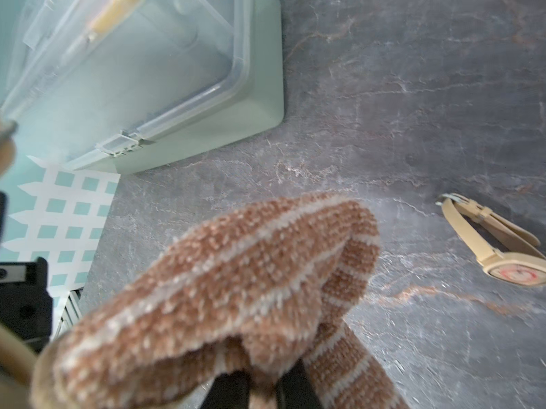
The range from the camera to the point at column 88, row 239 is 570 millimetres.
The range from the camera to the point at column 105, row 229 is 525 millimetres.
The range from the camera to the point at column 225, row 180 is 349 millimetres.
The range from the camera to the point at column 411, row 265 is 221 millimetres.
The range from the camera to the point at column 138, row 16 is 166 millimetres.
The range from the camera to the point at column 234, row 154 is 347 millimetres.
